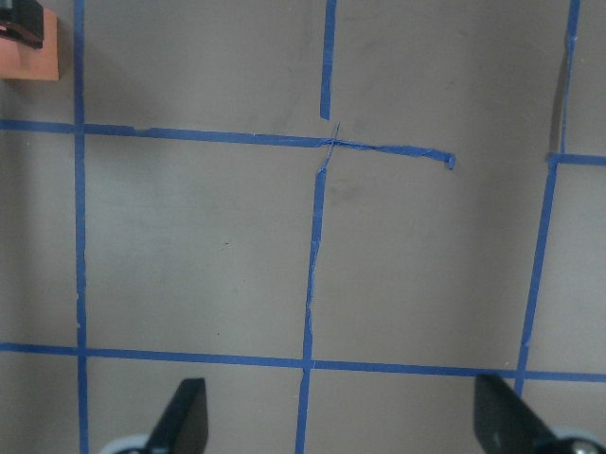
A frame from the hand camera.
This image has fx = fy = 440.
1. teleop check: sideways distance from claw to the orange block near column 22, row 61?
My estimate is 0.258 metres left.
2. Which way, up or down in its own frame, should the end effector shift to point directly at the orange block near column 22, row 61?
It's up in the gripper's frame.
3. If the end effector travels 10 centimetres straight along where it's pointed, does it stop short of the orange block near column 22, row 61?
yep
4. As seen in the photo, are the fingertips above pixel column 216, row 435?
Yep.
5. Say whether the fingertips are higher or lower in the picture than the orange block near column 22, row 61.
In the picture, the fingertips appear lower than the orange block near column 22, row 61.
